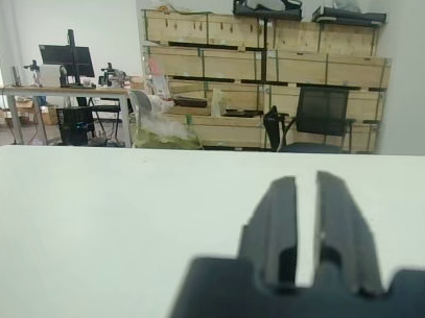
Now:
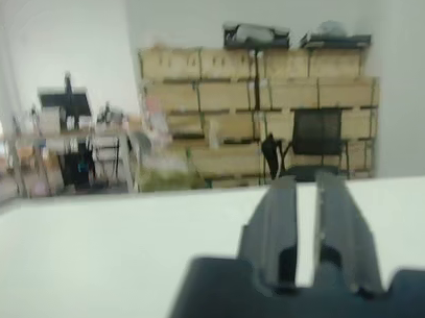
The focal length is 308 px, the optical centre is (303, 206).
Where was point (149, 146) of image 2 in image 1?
[150, 109]
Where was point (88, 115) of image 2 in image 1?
[89, 73]
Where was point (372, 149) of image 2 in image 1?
[376, 133]
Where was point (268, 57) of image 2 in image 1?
[278, 28]
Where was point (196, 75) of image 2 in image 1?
[203, 40]
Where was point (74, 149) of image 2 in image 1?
[74, 104]
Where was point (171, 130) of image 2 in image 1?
[173, 95]
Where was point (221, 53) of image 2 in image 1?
[230, 20]
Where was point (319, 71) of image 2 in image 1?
[329, 47]
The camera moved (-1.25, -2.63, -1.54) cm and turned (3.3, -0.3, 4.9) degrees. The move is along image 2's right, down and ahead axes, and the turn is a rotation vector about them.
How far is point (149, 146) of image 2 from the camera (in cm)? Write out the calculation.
Same point in image 1: (150, 109)
Lens distortion: small
With the camera's turn undone = (150, 109) rotated by (-3.3, 0.3, -4.9) degrees = (147, 141)
Parallax in y = 141 - 146 = -5 px, too small to triangulate
Depth ≈ 225.3 cm
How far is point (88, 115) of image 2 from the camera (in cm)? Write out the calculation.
Same point in image 1: (89, 73)
Lens distortion: small
With the camera's turn undone = (89, 73) rotated by (-3.3, 0.3, -4.9) degrees = (86, 112)
Parallax in y = 112 - 115 = -3 px, too small to triangulate
Depth ≈ 290.8 cm
